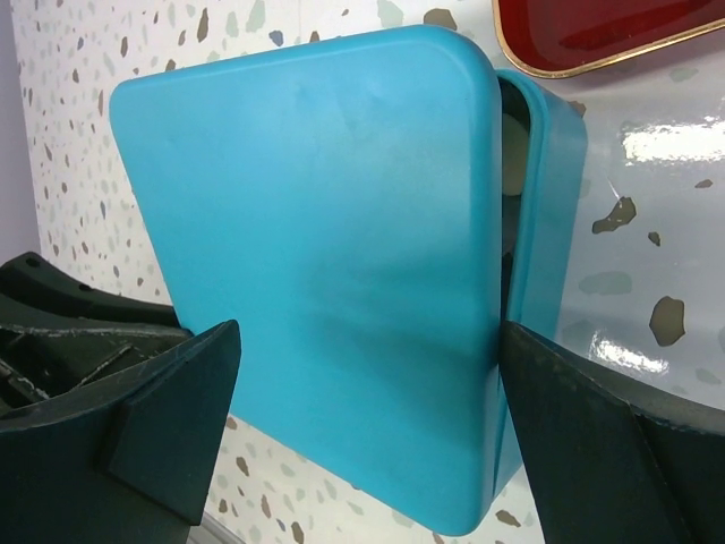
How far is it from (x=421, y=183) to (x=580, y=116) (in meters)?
0.105

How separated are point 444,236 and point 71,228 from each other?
0.621 metres

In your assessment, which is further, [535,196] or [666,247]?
[666,247]

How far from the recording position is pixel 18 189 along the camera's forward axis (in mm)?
684

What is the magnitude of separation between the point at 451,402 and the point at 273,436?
4.78 inches

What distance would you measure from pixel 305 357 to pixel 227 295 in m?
0.051

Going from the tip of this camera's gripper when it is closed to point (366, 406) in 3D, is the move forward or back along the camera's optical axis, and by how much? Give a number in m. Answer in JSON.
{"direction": "forward", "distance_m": 0.025}

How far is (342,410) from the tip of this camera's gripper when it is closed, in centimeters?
5.2

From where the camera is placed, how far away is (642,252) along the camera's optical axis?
18.2 centimetres

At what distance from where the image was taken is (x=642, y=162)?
177mm

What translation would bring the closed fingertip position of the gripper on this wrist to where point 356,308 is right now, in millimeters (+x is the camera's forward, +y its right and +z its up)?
(9, -4, 7)

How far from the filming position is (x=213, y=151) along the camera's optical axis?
0.171 m

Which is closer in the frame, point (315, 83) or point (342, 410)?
point (315, 83)

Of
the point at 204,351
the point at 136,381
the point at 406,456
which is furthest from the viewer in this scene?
the point at 406,456

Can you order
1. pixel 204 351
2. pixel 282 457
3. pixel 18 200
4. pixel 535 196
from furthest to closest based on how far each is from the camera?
1. pixel 18 200
2. pixel 282 457
3. pixel 535 196
4. pixel 204 351

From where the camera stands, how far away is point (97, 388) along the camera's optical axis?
0.293ft

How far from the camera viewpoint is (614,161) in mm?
184

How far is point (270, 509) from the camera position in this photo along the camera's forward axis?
379mm

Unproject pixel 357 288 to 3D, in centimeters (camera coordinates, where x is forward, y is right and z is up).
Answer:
(15.4, -0.5, -0.3)

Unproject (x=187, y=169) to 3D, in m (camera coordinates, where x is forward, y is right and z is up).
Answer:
(0.186, -0.077, 0.046)

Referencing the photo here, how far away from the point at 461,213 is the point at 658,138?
0.110 meters

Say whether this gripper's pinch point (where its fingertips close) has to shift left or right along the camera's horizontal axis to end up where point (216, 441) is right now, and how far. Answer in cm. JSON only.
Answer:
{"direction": "left", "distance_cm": 4.3}

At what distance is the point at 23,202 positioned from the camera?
0.691 m

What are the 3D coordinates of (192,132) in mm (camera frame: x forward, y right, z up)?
(174, -71, 58)

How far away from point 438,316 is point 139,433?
3.39 inches

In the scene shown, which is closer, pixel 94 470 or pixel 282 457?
pixel 94 470

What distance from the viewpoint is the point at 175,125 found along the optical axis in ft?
0.588
